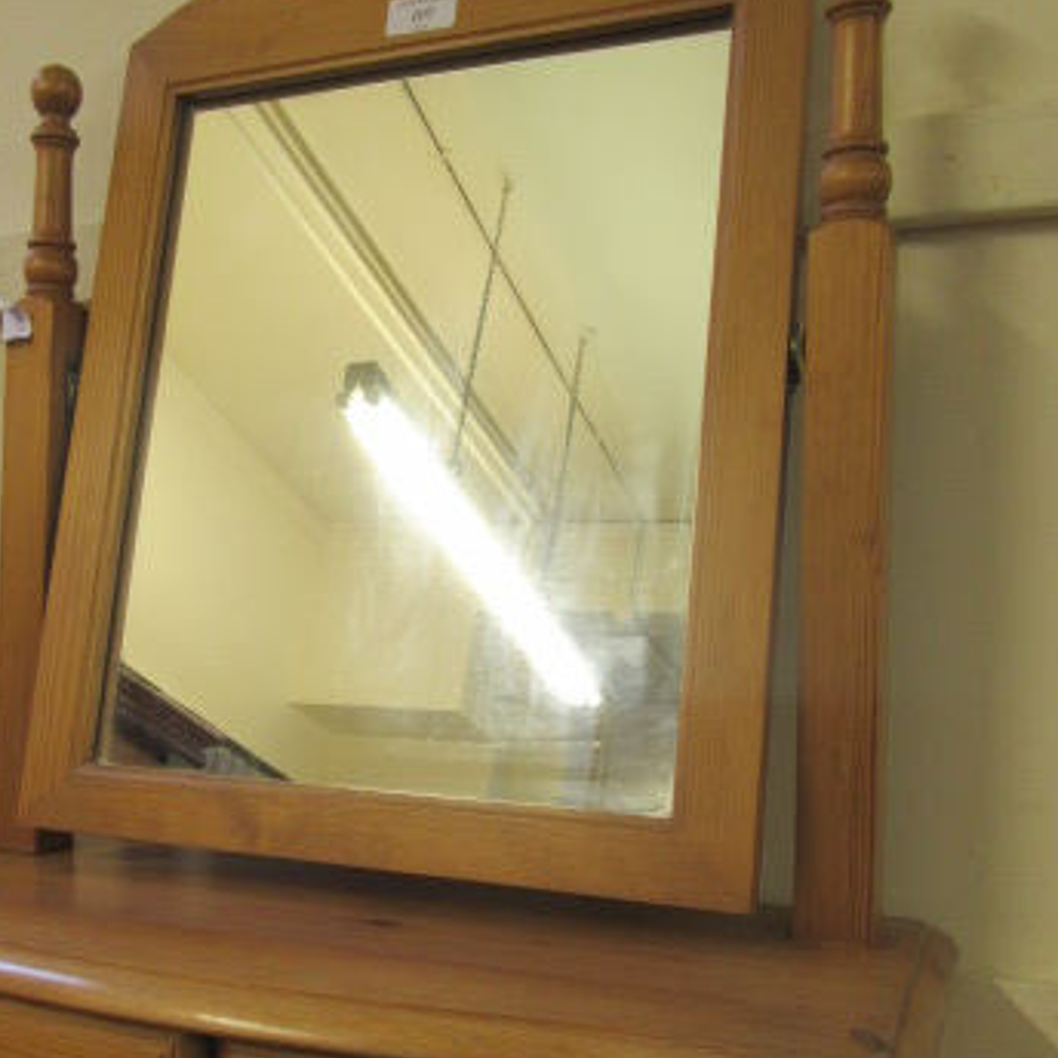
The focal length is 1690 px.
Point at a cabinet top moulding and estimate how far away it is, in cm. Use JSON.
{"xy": [413, 970], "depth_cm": 67.5}
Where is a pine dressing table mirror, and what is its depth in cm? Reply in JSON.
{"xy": [444, 687], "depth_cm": 79.5}
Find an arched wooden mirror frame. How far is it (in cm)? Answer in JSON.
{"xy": [742, 429], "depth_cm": 73.2}
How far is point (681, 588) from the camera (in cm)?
74.8
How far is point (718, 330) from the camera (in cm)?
74.3
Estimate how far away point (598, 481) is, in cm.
77.5
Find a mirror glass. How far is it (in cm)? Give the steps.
Location: (432, 429)
Endpoints: (339, 785), (536, 53)
Apparent size = sqrt((536 - 339)^2 + (785 - 53)^2) = 758 px
Real size: about 36.6 cm
Distance = focal length * real size / apparent size = 1690 * 36.6 / 758 = 81.6 cm
